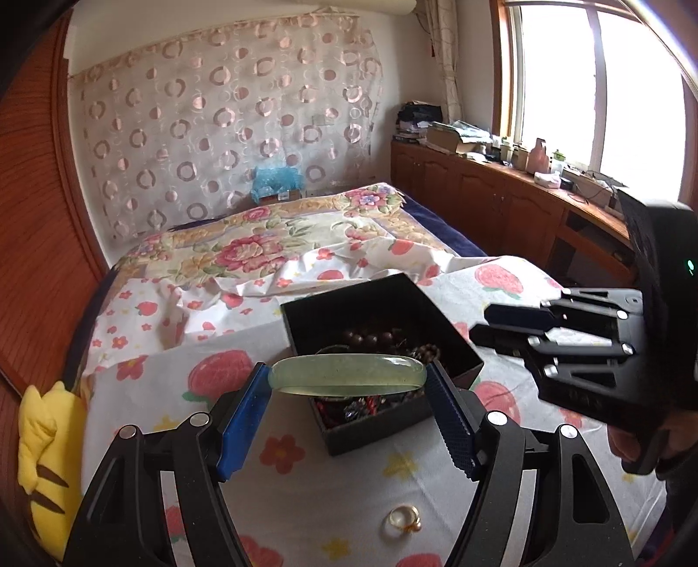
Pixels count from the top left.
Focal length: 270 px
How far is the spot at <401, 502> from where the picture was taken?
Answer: 15.1 centimeters
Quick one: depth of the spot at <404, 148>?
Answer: 186.3 centimeters
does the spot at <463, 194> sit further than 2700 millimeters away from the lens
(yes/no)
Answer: No
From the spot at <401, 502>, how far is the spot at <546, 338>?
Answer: 15.0 centimeters
